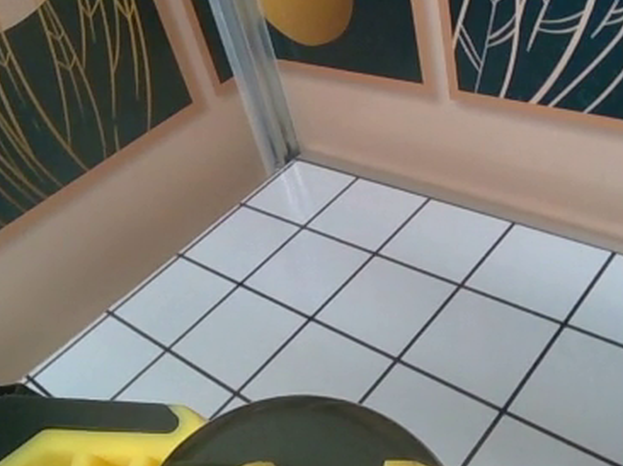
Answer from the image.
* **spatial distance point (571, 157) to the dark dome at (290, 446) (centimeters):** 58
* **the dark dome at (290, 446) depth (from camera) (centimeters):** 10
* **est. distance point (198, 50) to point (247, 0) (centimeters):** 8
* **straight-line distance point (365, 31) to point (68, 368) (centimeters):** 45
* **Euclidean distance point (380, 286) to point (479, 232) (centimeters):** 12
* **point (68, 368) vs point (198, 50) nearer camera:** point (68, 368)
